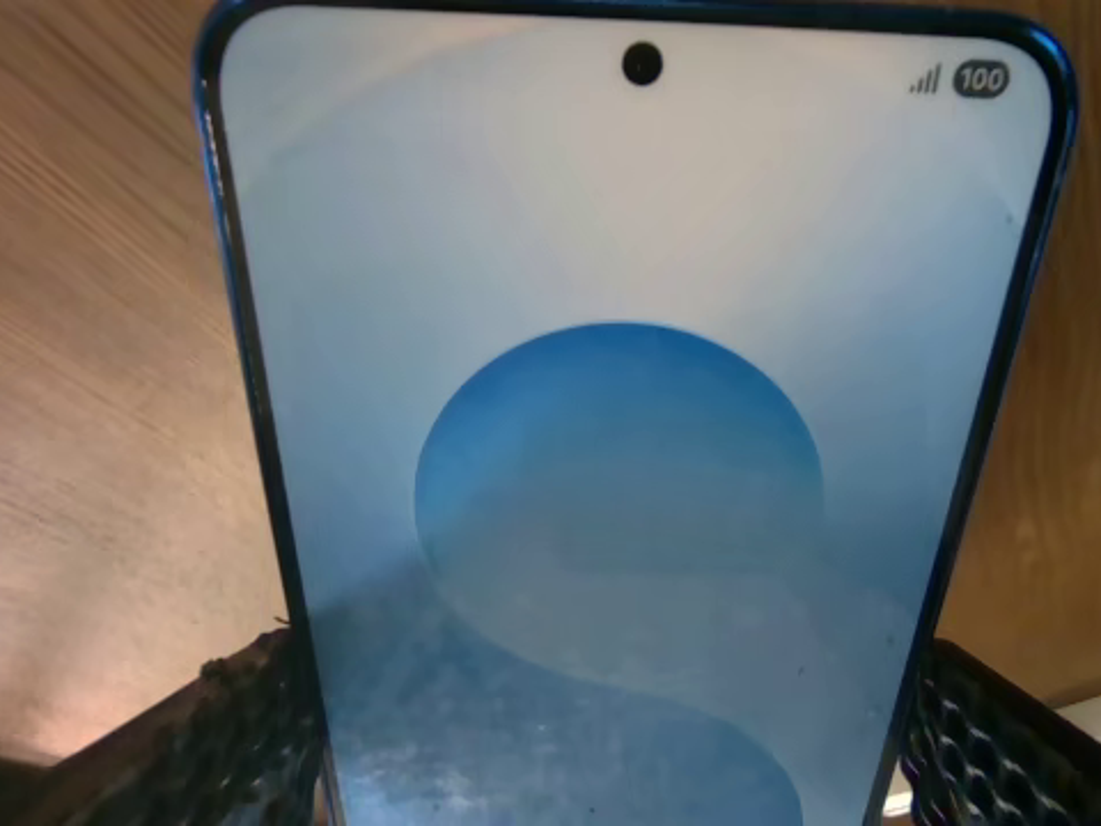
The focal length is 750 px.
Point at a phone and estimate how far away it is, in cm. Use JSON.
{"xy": [634, 232], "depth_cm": 6.9}
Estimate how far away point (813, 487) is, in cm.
8.0
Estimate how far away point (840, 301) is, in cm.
7.1
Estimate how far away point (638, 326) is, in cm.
7.3
